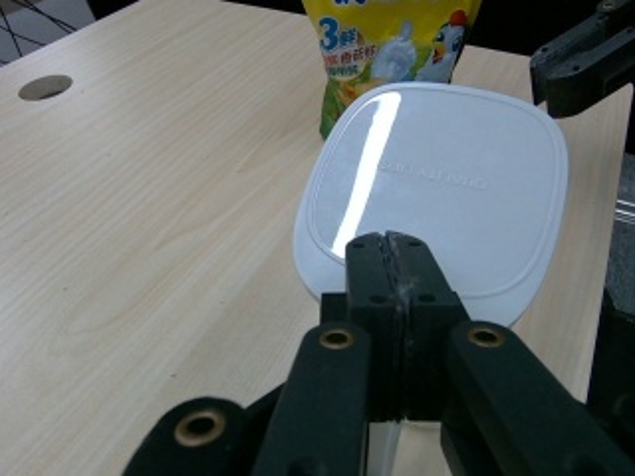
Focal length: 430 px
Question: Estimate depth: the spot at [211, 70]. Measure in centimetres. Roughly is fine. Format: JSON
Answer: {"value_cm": 44}

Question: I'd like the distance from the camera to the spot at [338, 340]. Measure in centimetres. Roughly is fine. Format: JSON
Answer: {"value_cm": 7}

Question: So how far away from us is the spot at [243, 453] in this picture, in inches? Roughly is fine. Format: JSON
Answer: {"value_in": 2}

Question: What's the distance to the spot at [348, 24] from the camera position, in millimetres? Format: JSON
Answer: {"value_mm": 271}

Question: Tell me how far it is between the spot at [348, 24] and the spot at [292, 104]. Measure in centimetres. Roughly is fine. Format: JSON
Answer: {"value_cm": 13}

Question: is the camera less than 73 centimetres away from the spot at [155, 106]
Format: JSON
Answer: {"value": true}

